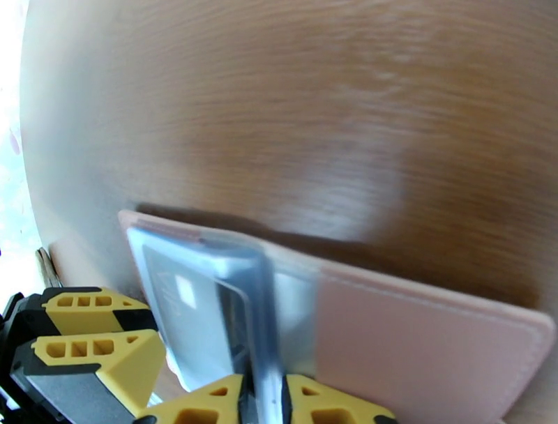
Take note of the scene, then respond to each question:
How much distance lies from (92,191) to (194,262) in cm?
11.0

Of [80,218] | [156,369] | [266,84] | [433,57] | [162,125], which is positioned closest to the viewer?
[433,57]

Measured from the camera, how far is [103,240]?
0.164m

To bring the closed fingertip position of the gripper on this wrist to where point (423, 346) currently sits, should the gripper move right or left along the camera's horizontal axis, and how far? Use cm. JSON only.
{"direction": "right", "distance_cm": 3.3}

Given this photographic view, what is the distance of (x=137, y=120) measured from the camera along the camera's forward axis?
9.9cm

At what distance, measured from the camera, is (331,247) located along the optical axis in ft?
0.227

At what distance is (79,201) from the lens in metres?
0.175

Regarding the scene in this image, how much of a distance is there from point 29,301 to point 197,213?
0.376 feet

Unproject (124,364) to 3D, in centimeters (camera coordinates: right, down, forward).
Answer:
(-5.7, 5.0, 9.3)

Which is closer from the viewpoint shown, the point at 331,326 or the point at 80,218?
the point at 331,326

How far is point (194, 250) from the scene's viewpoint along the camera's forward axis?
0.288 feet

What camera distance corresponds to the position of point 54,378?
0.073 meters

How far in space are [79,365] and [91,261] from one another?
143mm

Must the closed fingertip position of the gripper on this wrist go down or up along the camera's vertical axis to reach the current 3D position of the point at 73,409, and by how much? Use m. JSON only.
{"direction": "down", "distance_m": 0.024}

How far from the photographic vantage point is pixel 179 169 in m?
0.093

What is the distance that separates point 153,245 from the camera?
0.344ft

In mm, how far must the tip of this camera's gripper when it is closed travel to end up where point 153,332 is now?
61

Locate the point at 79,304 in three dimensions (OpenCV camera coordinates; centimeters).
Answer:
(-10.1, 3.7, 12.4)

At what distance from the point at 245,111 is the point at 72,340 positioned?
0.110m

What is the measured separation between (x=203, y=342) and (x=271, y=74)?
94 mm

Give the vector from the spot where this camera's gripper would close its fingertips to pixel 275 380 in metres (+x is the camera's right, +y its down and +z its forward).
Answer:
(-0.001, 0.001, 0.001)

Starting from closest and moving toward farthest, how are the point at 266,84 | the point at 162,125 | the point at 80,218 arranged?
the point at 266,84
the point at 162,125
the point at 80,218

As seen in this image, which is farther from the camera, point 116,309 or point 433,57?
point 116,309

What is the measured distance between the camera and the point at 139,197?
0.379 ft

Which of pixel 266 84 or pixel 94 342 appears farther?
pixel 94 342

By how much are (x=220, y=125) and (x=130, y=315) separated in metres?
0.107

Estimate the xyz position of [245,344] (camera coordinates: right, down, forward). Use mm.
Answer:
(-9, 36, 89)
